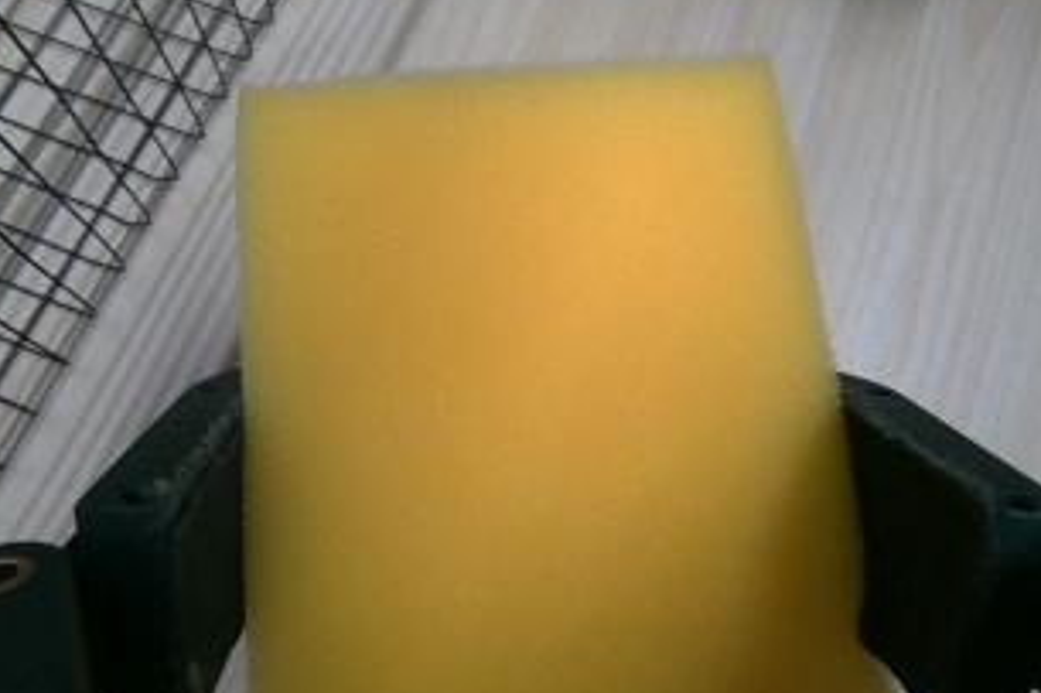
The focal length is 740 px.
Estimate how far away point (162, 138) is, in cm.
19.1
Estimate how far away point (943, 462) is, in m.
0.07
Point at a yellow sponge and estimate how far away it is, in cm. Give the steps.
Location: (554, 558)
Edges: (249, 428), (836, 414)
Apparent size = √((836 - 249)² + (428 - 414)²) = 587 px
Actual size ≈ 6.6 cm
Distance from the camera = focal length · actual size / apparent size = 740 · 6.6 / 587 = 8.3 cm
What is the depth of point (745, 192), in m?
0.09
